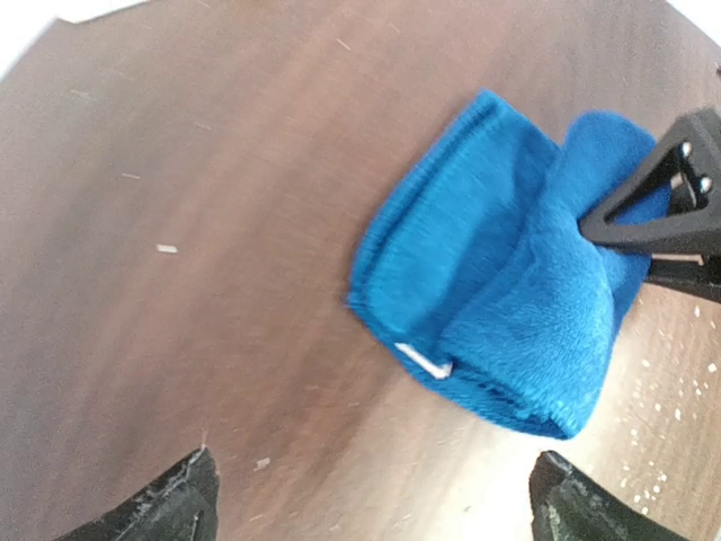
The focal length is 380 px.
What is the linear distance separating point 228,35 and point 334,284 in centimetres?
18.6

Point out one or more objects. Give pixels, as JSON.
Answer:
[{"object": "roll", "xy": [484, 282]}]

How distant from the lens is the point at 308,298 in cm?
17.3

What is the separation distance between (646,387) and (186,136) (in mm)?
300

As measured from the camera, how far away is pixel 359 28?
21.1 centimetres

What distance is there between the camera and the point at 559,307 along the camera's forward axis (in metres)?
0.123

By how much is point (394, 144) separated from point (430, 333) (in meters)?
0.100

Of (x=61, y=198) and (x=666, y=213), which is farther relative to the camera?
(x=61, y=198)

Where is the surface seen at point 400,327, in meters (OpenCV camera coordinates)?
(0.014, 0.020, 0.170)

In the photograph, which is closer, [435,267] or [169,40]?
[435,267]

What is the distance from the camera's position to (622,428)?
16.8cm

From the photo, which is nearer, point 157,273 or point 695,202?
point 695,202

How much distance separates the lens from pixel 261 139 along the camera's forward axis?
189mm

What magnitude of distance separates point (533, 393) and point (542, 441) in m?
0.074

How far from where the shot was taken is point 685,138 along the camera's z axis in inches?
4.41

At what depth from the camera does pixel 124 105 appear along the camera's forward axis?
0.190m

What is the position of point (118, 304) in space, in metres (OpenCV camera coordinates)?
(-0.129, 0.012, 0.165)

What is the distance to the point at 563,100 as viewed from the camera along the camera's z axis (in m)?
0.211
